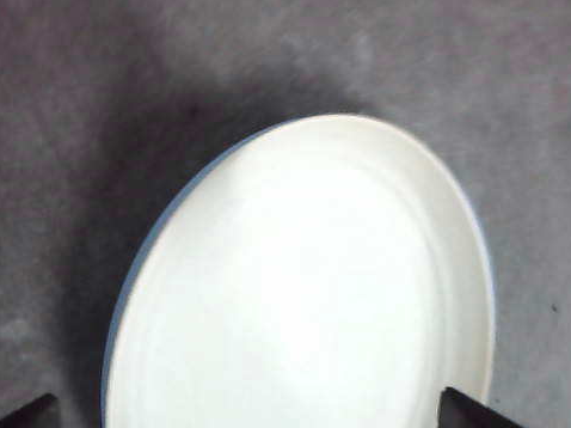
1. how far the white plate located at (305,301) from gripper fingers
Give it in inches.
4.5
